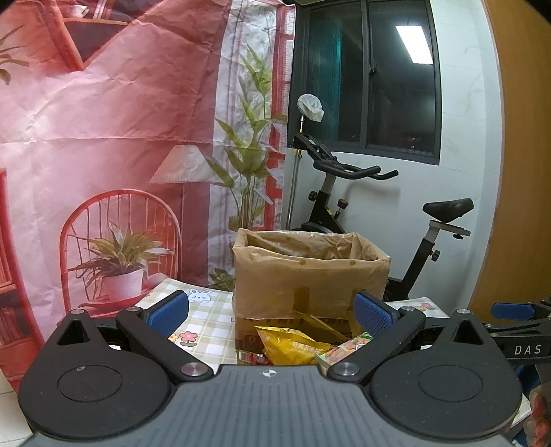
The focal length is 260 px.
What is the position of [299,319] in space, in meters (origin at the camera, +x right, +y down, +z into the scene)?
(0.057, 0.165, 0.466)

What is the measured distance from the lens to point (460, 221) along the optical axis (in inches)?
40.82

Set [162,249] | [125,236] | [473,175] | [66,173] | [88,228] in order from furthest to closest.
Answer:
[473,175] → [162,249] → [125,236] → [88,228] → [66,173]

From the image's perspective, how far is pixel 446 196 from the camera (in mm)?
1085

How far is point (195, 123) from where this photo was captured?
724mm

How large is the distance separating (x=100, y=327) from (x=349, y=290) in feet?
1.422

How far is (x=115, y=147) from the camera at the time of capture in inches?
21.92

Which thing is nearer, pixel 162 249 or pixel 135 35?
pixel 135 35

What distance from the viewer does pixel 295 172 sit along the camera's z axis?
5.445 ft

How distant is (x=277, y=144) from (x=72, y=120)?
0.776 meters

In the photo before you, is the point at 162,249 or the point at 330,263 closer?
the point at 330,263

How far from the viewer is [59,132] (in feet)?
1.401

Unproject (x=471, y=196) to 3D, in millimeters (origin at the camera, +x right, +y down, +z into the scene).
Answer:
(1023, -184, 991)

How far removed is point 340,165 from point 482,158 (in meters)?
0.780

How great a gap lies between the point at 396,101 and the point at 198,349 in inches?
62.50

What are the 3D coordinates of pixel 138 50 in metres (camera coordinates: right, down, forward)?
(-0.356, -0.502, 0.501)

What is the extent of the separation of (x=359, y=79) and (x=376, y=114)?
11.23 inches

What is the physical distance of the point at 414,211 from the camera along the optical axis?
3.987 ft

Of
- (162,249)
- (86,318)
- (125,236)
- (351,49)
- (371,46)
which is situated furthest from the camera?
(351,49)

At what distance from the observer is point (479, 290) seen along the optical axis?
0.619 metres

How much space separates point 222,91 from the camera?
762 mm

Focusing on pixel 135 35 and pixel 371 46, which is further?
pixel 371 46

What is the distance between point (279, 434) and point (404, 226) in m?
1.431
